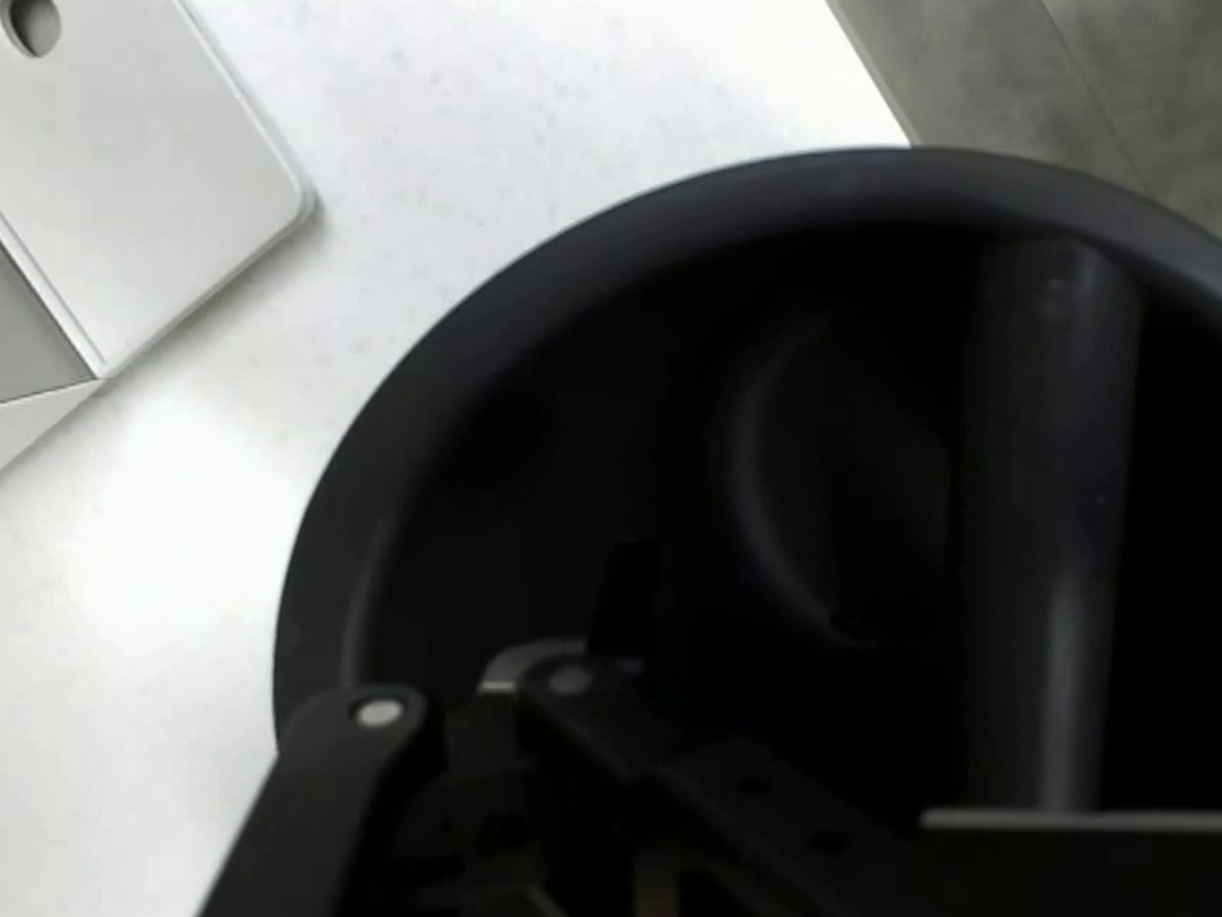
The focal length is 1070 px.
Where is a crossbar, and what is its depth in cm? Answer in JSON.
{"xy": [1049, 518], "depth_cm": 15.7}
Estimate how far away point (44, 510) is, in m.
0.382
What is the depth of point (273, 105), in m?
0.315
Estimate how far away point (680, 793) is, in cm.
8.9
